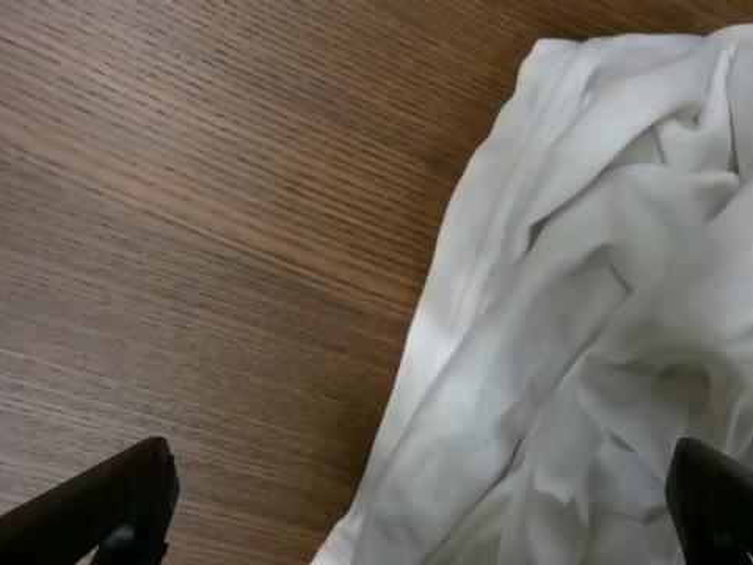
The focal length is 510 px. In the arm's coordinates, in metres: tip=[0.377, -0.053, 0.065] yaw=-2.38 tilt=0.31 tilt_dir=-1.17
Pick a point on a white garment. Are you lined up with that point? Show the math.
White garment: pixel (673, 295)
Spot straight below the gripper: (398, 351)
Offset right in the picture: about 0.087 m
Offset up in the picture: about 0.019 m
Picture right, in the arm's axes = (cos(yaw), sin(yaw)) = (cos(-2.38), sin(-2.38)) = (-0.724, -0.690)
Picture up, in the arm's axes = (-sin(yaw), cos(yaw)) = (0.690, -0.724)
Move = offset right * picture right + offset up * picture up = 0.087 * (-0.724, -0.690) + 0.019 * (0.690, -0.724) = (-0.050, -0.074) m
New position = tip + move = (0.377, -0.053) + (-0.050, -0.074) = (0.327, -0.127) m
Distance to move = sqrt((-0.050)^2 + (-0.074)^2) = 0.089 m
Lined up (within 0.02 m)? 0.089 >= 0.02, so no
